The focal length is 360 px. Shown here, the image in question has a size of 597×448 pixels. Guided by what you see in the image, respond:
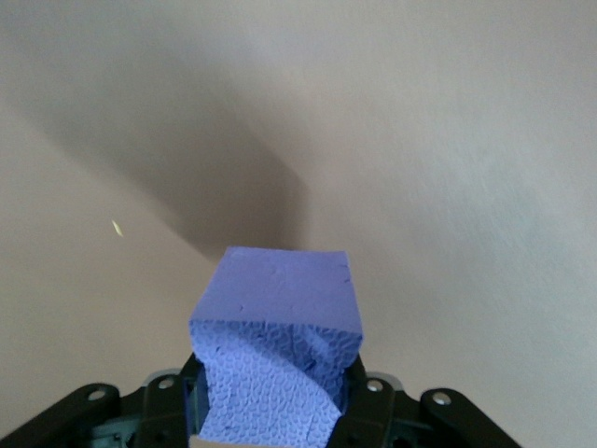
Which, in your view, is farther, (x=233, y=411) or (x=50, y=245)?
(x=50, y=245)

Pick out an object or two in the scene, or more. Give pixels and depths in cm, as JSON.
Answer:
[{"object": "block", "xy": [276, 350], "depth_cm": 12.3}]

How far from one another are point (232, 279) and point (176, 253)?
0.11 metres

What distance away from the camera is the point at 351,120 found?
19.5cm

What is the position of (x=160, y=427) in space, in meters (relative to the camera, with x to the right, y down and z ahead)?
(-0.034, 0.049, 0.087)

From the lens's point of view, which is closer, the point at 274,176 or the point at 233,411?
the point at 233,411

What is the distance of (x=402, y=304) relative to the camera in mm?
248

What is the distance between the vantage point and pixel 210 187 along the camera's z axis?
0.716 ft

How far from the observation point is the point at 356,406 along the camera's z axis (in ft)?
0.34

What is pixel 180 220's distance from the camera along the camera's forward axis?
0.755 ft

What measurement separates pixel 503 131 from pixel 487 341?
15.0 cm

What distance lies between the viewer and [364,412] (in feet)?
0.32

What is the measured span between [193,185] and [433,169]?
5.53 inches

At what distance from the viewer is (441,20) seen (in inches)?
6.73

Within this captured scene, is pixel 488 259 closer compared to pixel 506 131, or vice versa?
pixel 506 131

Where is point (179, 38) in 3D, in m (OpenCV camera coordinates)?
(-0.062, -0.096, 0.183)

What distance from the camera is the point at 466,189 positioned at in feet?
0.68

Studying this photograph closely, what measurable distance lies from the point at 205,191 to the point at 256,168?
3.5 cm
